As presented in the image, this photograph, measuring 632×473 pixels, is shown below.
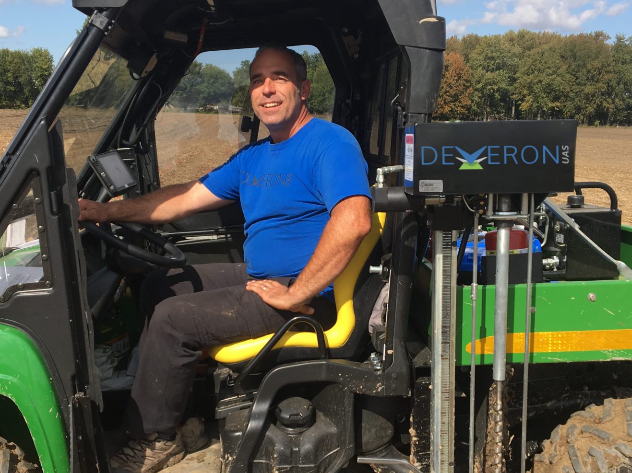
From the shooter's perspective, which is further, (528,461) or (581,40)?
(581,40)

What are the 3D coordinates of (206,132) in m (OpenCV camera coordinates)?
(-0.54, -0.51, 3.63)

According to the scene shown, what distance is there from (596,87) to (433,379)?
72068 millimetres

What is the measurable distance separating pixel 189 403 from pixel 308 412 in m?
0.64

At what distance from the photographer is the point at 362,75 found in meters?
3.65

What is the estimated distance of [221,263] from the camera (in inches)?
132

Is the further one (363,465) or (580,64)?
(580,64)

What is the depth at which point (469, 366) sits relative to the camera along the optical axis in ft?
8.75

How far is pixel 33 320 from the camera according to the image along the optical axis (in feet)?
7.72

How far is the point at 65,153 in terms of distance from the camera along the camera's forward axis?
8.26ft

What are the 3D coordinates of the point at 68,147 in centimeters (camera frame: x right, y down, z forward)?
(-90, -32, 266)

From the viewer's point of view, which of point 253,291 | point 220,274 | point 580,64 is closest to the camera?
point 253,291

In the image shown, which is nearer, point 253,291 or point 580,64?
point 253,291

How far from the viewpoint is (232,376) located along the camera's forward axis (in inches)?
105

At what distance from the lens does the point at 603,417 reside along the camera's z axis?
2.60 metres

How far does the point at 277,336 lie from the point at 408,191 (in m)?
0.72

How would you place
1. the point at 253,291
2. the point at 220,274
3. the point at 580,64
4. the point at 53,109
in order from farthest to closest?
the point at 580,64 > the point at 220,274 > the point at 253,291 > the point at 53,109

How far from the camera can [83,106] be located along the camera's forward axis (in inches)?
108

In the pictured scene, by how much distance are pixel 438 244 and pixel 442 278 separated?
0.11 m

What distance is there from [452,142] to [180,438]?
156 centimetres

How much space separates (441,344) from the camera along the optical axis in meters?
2.34

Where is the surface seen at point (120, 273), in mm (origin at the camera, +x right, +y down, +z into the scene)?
(-843, 160, 3127)

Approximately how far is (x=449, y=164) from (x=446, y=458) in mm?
977
